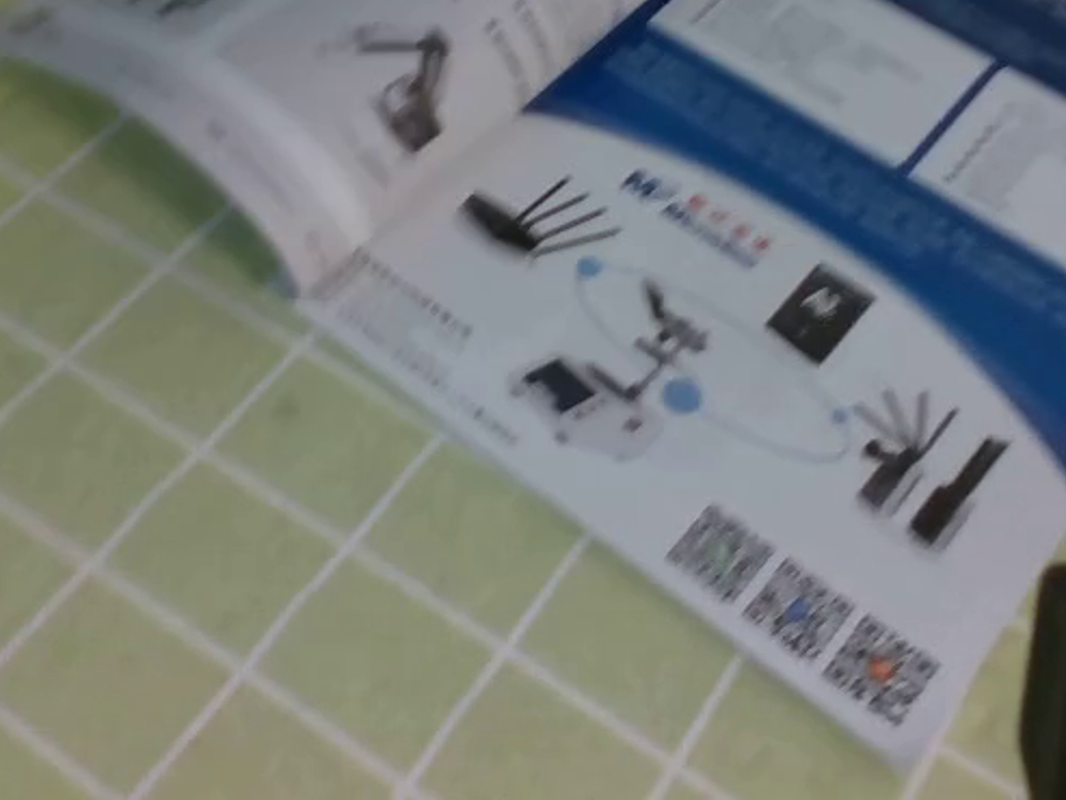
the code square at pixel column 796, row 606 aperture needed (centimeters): 2.0
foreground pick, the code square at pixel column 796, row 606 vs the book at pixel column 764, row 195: code square
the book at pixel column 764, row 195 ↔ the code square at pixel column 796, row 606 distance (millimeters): 132
